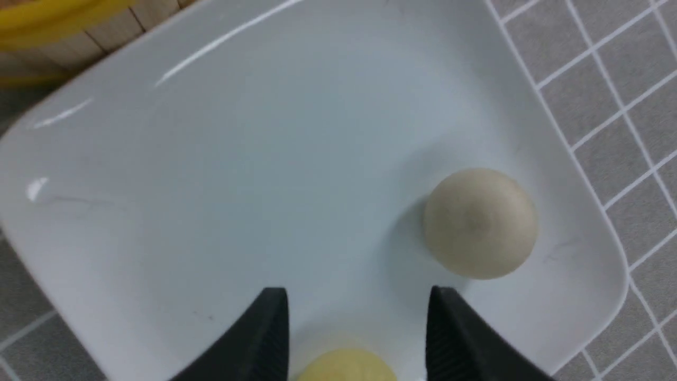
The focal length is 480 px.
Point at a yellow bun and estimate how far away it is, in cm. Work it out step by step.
Location: (344, 364)
Endpoints: (308, 365), (387, 365)
Apparent size = 387 − 308 = 79 px
Real size ≈ 3.6 cm
Distance from the camera = focal length × real size ÷ apparent size = 480 × 3.6 ÷ 79 = 21.9 cm
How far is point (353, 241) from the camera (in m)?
0.238
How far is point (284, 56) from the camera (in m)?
0.227
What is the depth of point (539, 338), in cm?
25.3
